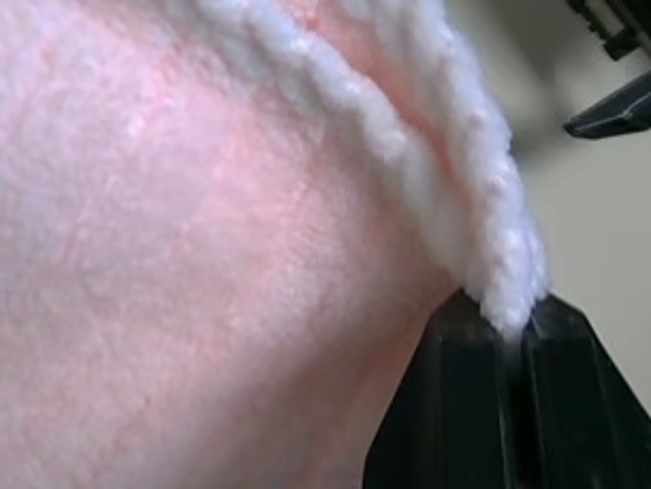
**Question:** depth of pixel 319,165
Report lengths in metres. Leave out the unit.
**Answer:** 0.132

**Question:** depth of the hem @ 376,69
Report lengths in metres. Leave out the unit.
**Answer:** 0.128

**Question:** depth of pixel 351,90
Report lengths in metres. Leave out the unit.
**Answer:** 0.125

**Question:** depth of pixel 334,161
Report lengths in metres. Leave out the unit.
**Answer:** 0.131

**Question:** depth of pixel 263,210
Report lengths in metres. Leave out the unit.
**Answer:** 0.135

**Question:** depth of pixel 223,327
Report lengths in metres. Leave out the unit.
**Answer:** 0.137

